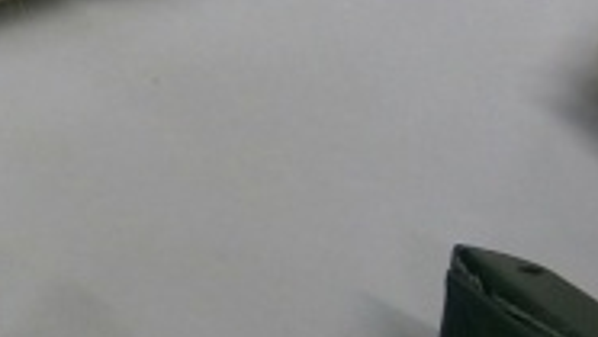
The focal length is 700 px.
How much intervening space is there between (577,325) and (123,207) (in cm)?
7.3

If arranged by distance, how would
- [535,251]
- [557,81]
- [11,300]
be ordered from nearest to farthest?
[11,300], [535,251], [557,81]

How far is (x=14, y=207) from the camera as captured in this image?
0.115m

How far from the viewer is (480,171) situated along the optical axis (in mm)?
137

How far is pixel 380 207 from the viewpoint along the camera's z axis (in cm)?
12.8

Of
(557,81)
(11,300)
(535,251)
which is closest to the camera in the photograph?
(11,300)

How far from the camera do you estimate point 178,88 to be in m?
0.137

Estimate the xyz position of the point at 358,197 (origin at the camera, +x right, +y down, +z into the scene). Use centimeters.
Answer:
(1.0, 0.5, 12.9)

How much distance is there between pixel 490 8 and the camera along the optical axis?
0.537ft

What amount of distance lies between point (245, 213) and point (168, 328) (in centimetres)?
2.6

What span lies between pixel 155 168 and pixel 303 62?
0.129ft

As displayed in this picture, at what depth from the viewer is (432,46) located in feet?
0.506

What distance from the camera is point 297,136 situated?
0.442 feet

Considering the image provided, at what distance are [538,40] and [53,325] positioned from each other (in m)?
0.114

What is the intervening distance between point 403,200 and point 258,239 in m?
0.027

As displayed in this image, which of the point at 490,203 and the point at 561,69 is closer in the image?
the point at 490,203

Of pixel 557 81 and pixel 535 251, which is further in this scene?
pixel 557 81

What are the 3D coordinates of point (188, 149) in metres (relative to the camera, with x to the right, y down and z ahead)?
(-0.021, -0.004, 0.129)

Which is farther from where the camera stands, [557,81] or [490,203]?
[557,81]

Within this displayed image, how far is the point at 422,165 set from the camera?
0.445 feet

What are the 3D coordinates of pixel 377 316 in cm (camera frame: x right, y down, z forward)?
(1.2, 2.4, 11.6)

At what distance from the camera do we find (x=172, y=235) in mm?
117

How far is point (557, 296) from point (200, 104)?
75 mm
